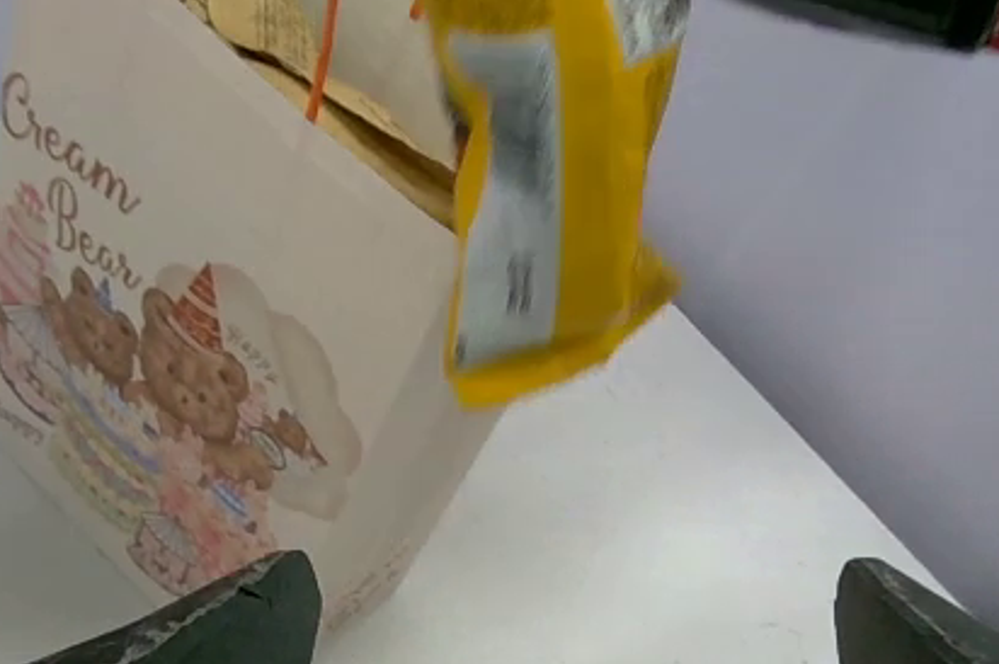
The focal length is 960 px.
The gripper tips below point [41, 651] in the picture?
no

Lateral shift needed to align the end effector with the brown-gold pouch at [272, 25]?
5.2 inches to the left

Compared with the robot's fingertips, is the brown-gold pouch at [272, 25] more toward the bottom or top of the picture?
top

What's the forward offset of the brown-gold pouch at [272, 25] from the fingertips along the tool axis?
11.7 inches

